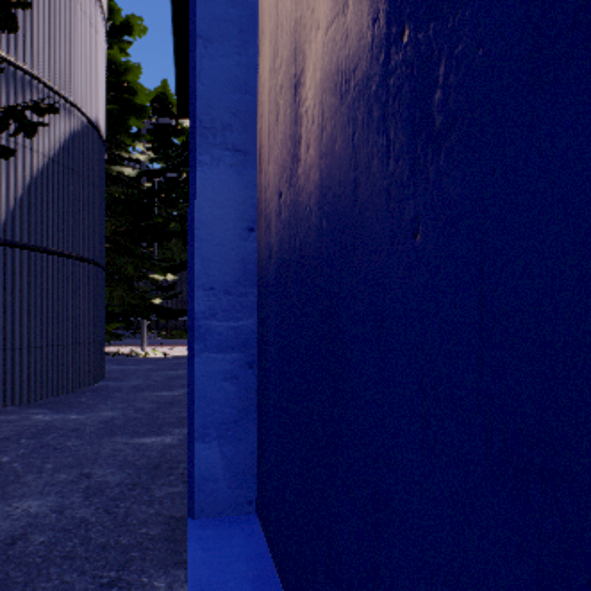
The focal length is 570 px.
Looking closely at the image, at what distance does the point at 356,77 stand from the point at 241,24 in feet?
9.96

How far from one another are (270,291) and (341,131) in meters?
1.81

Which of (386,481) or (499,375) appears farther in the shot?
(386,481)

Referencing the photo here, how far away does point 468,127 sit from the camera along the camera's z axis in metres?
1.04

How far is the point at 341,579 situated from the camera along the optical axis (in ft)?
6.11

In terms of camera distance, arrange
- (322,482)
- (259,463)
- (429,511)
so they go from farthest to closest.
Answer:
(259,463)
(322,482)
(429,511)

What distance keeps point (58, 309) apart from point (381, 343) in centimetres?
1131

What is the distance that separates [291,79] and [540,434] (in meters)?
2.55

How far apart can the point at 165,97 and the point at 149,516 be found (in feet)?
124

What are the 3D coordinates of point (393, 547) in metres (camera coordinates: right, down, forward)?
(0.25, 0.63, 1.38)

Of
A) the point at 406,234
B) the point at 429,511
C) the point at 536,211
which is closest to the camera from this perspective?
the point at 536,211

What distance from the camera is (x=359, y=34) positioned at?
5.79 feet

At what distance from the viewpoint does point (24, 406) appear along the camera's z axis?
10.4 metres

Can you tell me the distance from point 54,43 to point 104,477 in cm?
943

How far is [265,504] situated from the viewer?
3810 millimetres

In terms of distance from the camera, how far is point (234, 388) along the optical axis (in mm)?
4330

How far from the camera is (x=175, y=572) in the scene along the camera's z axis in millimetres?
3451

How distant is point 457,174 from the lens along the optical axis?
108cm

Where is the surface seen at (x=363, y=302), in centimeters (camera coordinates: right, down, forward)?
(21, 2, 168)

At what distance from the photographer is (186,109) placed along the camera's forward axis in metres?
24.4

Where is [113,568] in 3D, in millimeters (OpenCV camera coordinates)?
(-1087, 1671, 3541)

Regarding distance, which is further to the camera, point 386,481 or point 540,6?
point 386,481
